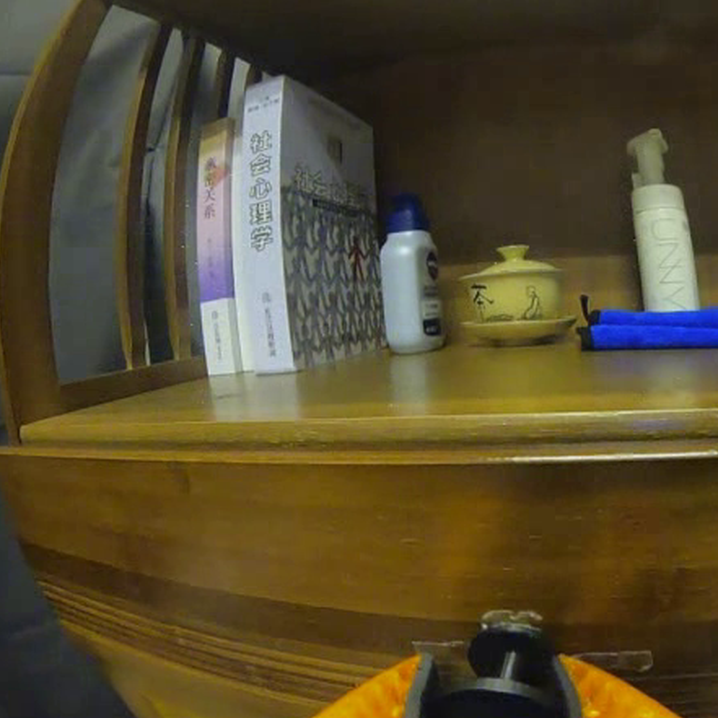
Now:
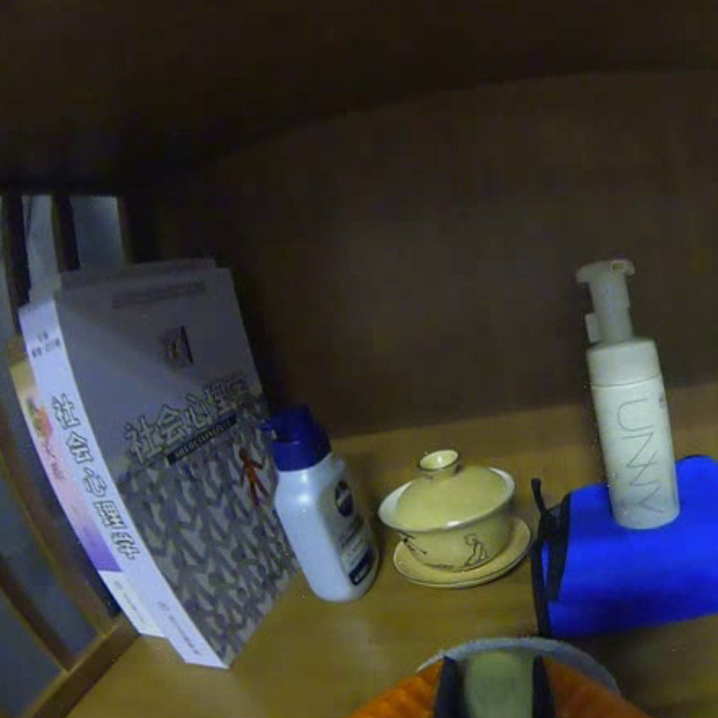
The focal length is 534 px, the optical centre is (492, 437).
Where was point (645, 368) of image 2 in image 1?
[673, 201]
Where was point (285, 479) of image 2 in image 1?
[392, 238]
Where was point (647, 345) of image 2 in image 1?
[675, 188]
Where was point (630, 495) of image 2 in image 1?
[660, 293]
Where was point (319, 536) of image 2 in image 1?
[408, 281]
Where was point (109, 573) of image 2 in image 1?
[212, 303]
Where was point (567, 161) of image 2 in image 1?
[627, 94]
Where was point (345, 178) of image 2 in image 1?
[468, 90]
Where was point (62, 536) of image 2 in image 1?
[186, 263]
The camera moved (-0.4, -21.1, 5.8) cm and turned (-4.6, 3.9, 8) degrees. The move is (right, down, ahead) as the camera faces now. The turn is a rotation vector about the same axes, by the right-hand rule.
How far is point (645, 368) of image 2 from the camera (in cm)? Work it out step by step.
Match in image 1: (673, 201)
Lens distortion: too large to triangulate
Depth ≈ 29.4 cm
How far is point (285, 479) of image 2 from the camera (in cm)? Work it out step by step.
Match in image 1: (392, 238)
Lens distortion: too large to triangulate
Depth ≈ 28.4 cm
